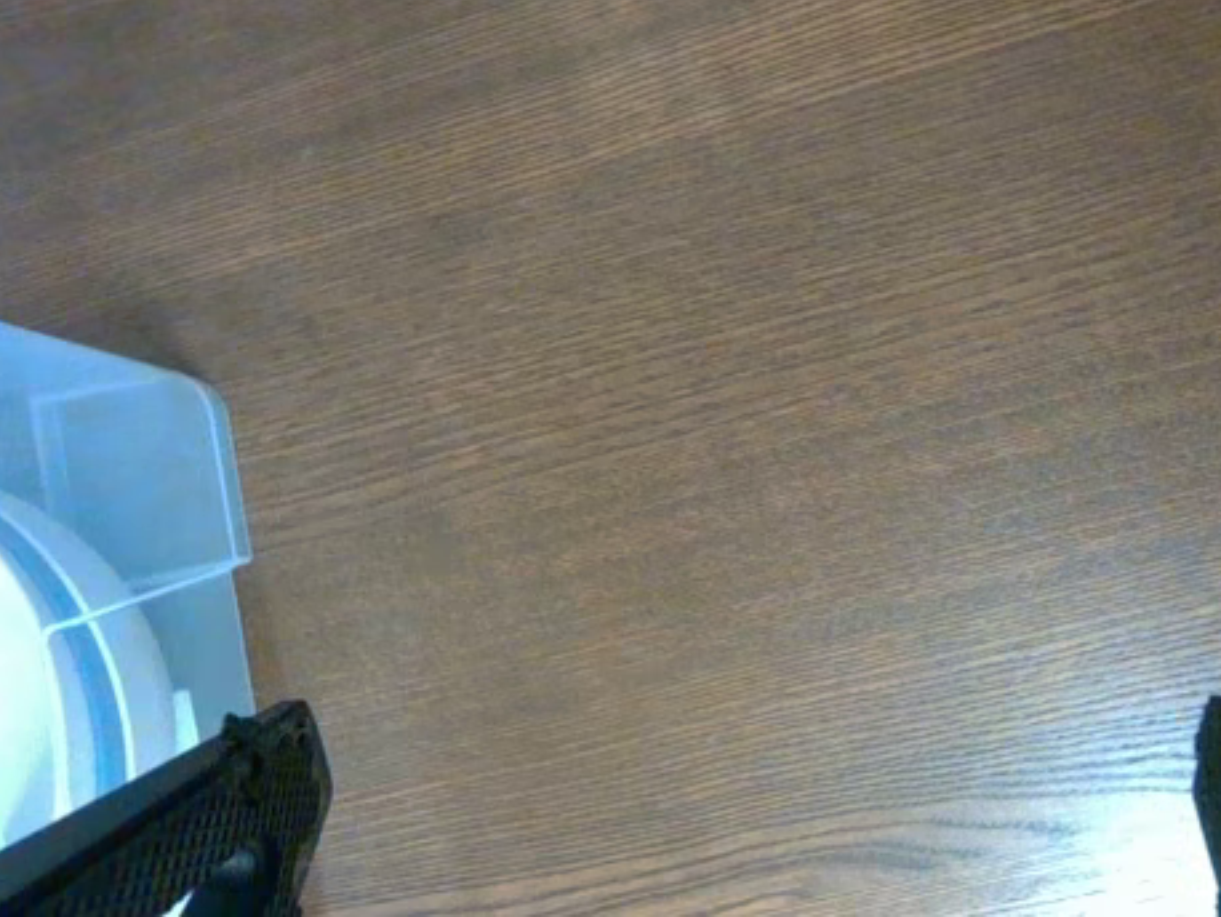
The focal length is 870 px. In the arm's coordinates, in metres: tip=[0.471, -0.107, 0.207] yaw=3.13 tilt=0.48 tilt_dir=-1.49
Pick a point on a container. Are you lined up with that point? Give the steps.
Container: pixel (105, 438)
Where the gripper would land: (773, 561)
Gap right in the picture ≈ -0.255 m
Gap up in the picture ≈ 0.042 m
Picture right, in the arm's axes = (cos(yaw), sin(yaw)) = (cos(3.13), sin(3.13)) = (-1.000, 0.012)
Picture up, in the arm's axes = (-sin(yaw), cos(yaw)) = (-0.012, -1.000)
Move = gap right × picture right + gap up × picture up = -0.255 × (-1.000, 0.012) + 0.042 × (-0.012, -1.000) = (0.254, -0.045) m
New position = tip + move = (0.471, -0.107) + (0.254, -0.045) = (0.725, -0.152) m
Length of the move = √(0.254² + (-0.045)²) = 0.258 m
Lined up (within 0.02 m)? 0.258 ≥ 0.02, so no
